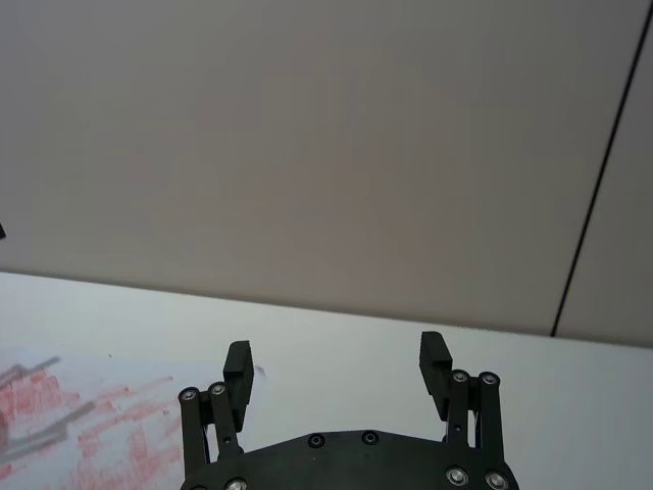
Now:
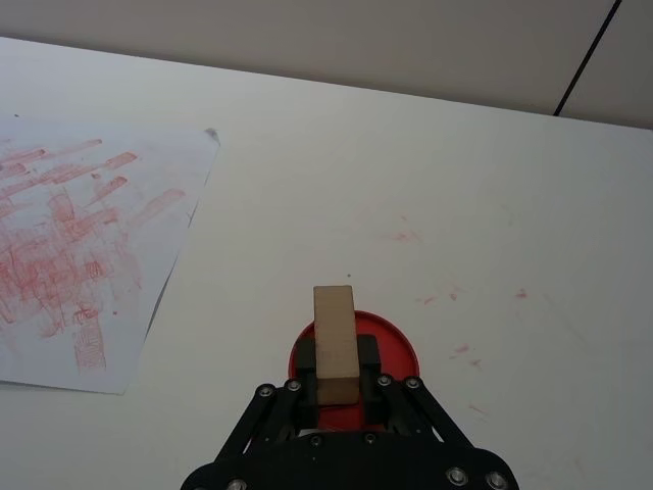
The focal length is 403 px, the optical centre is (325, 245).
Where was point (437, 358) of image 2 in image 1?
out of view
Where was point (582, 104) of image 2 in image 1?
[572, 325]
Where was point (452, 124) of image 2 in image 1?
[461, 349]
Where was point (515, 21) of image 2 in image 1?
[499, 270]
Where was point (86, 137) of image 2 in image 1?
[160, 374]
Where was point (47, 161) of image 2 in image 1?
[129, 398]
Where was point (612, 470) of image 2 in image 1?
out of view
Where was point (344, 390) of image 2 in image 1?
out of view
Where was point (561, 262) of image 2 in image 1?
out of view
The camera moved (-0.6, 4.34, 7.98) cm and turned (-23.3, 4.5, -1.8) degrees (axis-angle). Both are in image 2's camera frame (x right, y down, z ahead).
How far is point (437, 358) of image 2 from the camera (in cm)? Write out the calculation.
In image 1: out of view, so can't triangulate
Depth by eye ≈ 21.6 cm
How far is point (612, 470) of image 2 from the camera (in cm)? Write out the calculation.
In image 1: out of view, so can't triangulate
Depth by eye ≈ 18.7 cm
